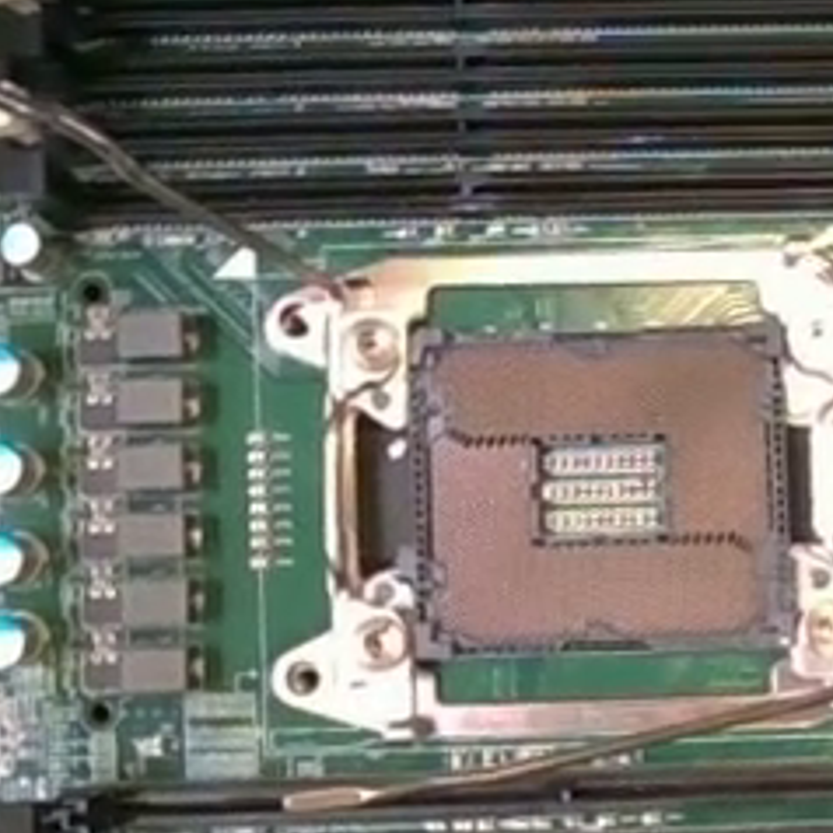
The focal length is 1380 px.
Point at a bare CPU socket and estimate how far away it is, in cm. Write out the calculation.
Position in the image: (607, 491)
Edge pixels: (417, 496), (784, 484)
Size in pixels = sqrt((784 - 417)^2 + (496 - 484)^2) = 367 px
Physical size ≈ 5.8 cm
Distance = focal length * physical size / size in pixels = 1380 * 5.8 / 367 = 21.8 cm
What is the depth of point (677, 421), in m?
0.221
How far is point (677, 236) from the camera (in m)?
0.223
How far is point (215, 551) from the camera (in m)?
0.219
